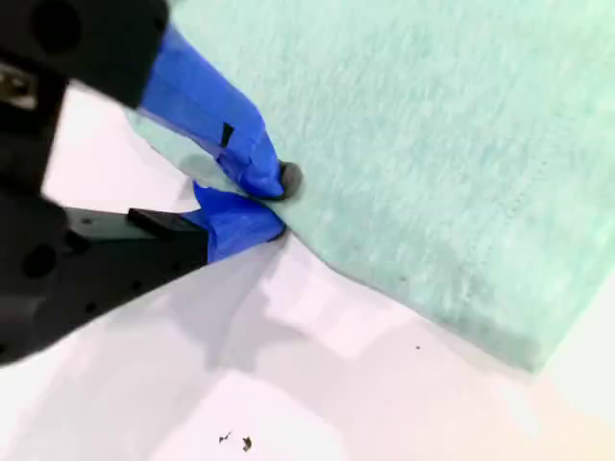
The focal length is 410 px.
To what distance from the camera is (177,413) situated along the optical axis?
13.6cm

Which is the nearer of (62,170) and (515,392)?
(515,392)

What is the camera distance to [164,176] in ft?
0.542

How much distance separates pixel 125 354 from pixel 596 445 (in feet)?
0.468

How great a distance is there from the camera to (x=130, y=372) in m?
0.145

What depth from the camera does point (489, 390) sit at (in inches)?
4.33

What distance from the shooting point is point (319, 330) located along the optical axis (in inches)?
5.05

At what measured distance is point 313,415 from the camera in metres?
0.122

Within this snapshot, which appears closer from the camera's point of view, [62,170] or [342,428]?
[342,428]

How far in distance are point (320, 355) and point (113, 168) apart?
0.122 meters

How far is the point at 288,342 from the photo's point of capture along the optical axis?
0.427 ft

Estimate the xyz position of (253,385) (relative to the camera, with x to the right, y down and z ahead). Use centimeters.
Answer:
(-2.3, 5.6, 13.0)

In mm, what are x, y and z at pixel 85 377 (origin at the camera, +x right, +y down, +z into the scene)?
(-87, 61, 151)

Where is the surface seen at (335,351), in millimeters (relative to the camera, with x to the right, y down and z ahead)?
(2, 43, 125)

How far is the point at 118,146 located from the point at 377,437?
0.513ft

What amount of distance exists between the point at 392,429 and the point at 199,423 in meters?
0.061

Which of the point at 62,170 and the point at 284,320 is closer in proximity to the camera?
the point at 284,320

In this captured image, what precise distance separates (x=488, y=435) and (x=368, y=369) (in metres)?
0.034

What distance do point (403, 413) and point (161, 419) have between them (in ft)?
0.257

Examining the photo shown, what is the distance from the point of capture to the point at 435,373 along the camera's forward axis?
0.115m

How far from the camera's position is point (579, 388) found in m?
0.105
